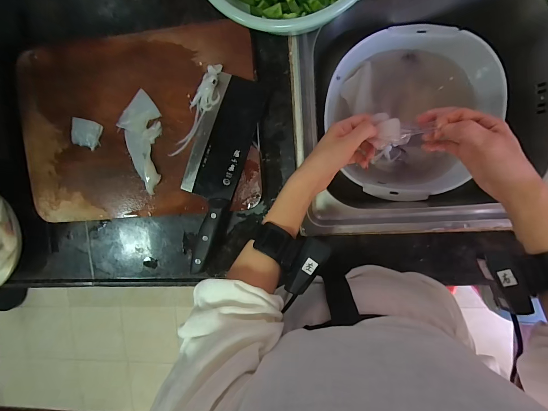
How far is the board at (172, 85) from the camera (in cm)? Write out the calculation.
Edges: (16, 75), (255, 75)
Actual size ~ 37.4 cm
Size in pixels = 255 - 16 = 239 px
Focal length ~ 280 px
Distance = focal length * actual size / size in pixels = 280 * 37.4 / 239 = 43.8 cm
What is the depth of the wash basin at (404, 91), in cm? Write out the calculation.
Edges: (324, 112), (506, 112)
Actual size ~ 33.4 cm
Size in pixels = 506 - 324 = 182 px
Distance = focal length * actual size / size in pixels = 280 * 33.4 / 182 = 51.4 cm
